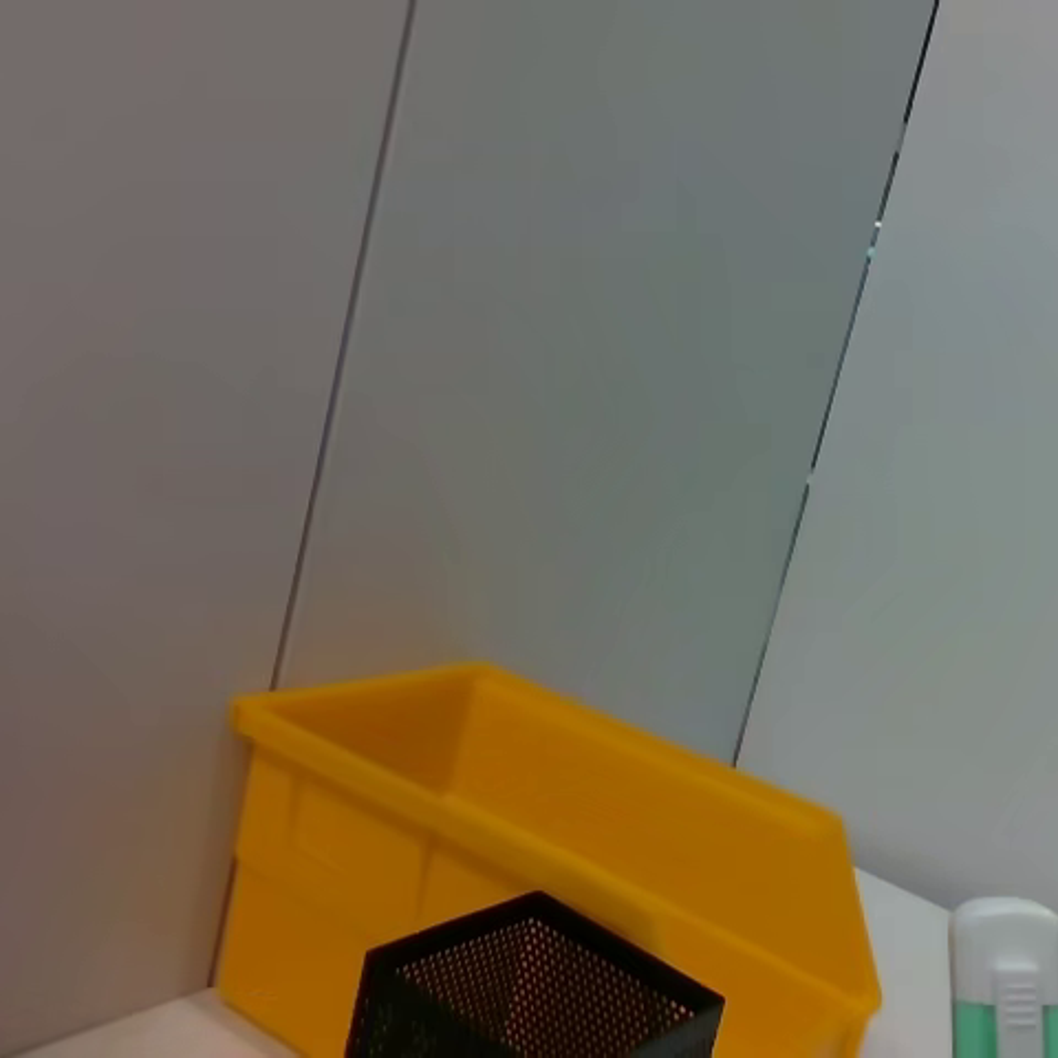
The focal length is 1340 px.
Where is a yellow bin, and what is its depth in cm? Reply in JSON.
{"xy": [419, 799], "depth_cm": 43.9}
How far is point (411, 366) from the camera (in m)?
0.513
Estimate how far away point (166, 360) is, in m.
0.422
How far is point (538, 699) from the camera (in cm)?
57.5
